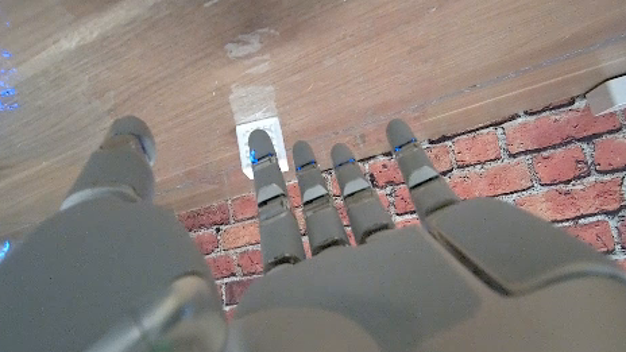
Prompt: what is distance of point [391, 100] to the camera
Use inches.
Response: Point [391, 100] sits about 15.9 inches away.

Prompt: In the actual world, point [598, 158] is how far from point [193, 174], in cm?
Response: Around 77.2 centimeters.

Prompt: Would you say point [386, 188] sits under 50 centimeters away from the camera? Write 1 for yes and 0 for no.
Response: 0

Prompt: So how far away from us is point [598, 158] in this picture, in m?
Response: 0.615 meters or so.

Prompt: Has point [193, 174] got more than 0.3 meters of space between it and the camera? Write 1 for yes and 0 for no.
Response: 1

